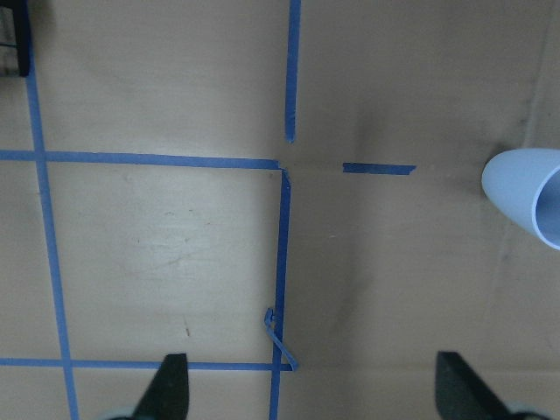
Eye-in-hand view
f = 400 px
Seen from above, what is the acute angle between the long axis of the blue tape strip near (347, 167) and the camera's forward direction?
about 85°
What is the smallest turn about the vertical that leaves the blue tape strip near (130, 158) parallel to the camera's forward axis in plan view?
about 83°
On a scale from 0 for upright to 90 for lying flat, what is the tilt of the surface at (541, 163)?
about 6°
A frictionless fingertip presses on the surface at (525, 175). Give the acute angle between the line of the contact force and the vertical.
about 84°
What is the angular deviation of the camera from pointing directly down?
about 17°
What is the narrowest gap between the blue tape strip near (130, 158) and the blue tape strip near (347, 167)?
about 2.5 inches
